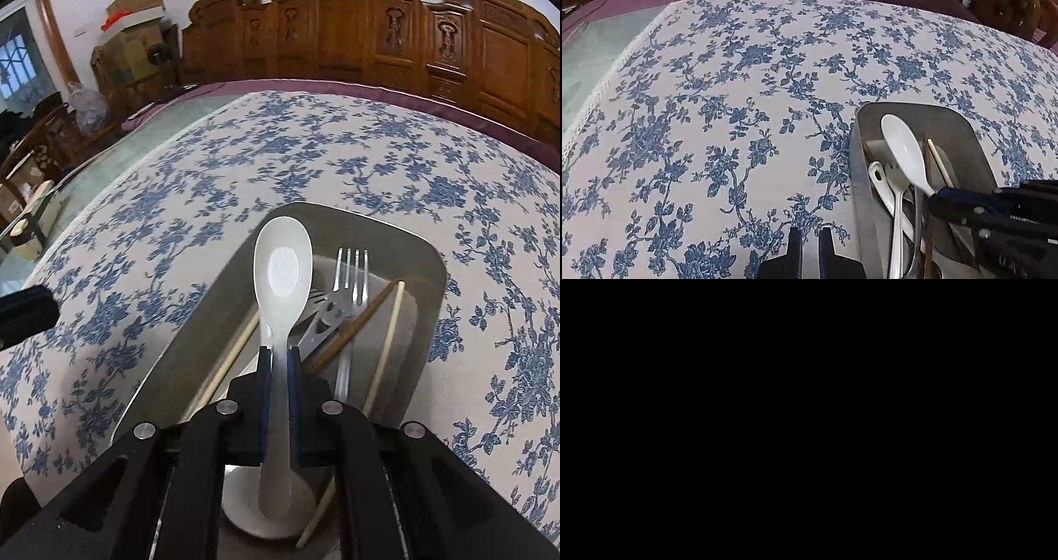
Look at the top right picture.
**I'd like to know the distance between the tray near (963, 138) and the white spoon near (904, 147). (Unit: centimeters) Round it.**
10 centimeters

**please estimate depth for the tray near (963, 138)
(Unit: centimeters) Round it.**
26 centimeters

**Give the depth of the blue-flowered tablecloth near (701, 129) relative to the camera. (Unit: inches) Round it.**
12 inches

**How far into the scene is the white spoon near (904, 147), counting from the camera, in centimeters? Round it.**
22 centimeters

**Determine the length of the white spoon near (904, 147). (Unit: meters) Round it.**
0.07 meters

